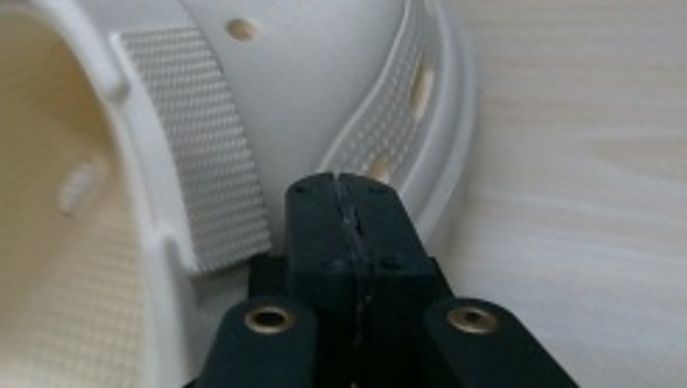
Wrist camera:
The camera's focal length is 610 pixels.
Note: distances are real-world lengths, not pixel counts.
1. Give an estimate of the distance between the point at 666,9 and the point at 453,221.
A straight line from the point at 666,9 to the point at 453,221 would be 4.6 inches long.
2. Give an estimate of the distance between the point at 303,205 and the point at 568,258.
A straight line from the point at 303,205 to the point at 568,258 would be 4.2 inches long.
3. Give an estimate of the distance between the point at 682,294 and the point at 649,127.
A straight line from the point at 682,294 to the point at 649,127 would be 2.2 inches long.
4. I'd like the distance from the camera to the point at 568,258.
The scene depth at the point at 568,258 is 6.9 inches.
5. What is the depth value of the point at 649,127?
The estimated depth of the point at 649,127 from the camera is 7.8 inches.
